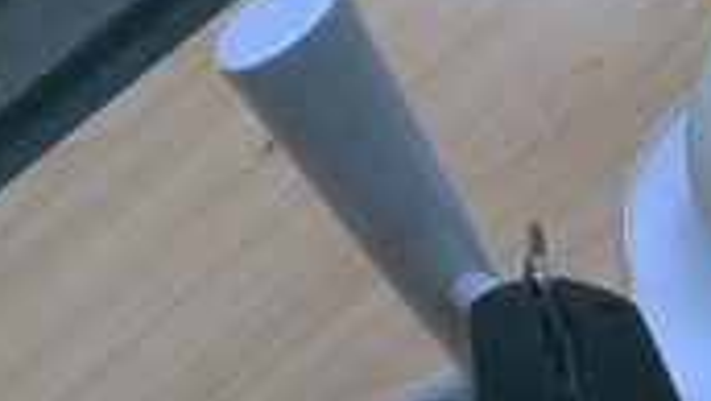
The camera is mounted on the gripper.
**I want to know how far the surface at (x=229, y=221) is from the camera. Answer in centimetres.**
Approximately 44.6 cm

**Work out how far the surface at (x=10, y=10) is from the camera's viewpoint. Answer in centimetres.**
Approximately 157.4 cm

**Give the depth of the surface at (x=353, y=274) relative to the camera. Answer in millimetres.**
Approximately 406 mm

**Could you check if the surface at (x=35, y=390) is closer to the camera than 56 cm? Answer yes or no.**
Yes

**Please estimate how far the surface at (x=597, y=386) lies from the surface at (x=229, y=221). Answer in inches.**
Approximately 14.6 in

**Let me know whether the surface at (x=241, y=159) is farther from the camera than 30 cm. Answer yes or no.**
Yes

